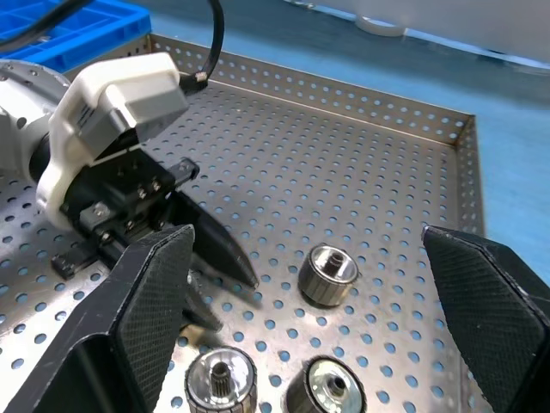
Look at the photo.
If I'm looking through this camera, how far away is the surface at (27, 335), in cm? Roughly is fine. Somewhere near 19 cm.
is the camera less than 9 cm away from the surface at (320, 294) No
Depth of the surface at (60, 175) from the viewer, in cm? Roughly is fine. The depth is 17 cm.
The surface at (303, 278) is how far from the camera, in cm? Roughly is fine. About 22 cm from the camera.
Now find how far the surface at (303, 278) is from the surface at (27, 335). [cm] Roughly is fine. ~16 cm
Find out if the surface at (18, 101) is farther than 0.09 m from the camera Yes
